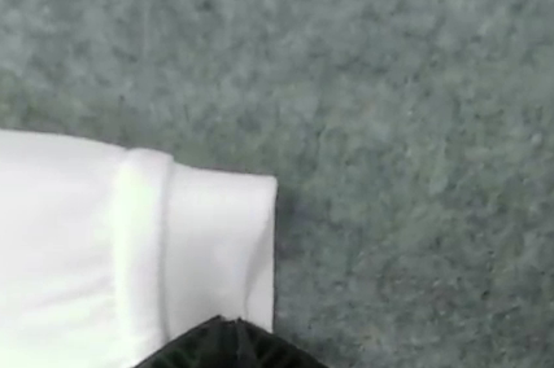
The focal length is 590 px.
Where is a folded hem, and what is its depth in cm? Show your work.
Pixel: (199, 228)
Opposite edges: (163, 251), (272, 254)
Apparent size = sqrt((272 - 163)^2 + (254 - 251)^2) = 109 px
Physical size ≈ 2.1 cm
Distance from the camera = focal length * physical size / apparent size = 590 * 2.1 / 109 = 11.4 cm
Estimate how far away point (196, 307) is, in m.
0.117
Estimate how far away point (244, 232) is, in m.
0.110
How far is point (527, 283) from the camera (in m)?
0.117
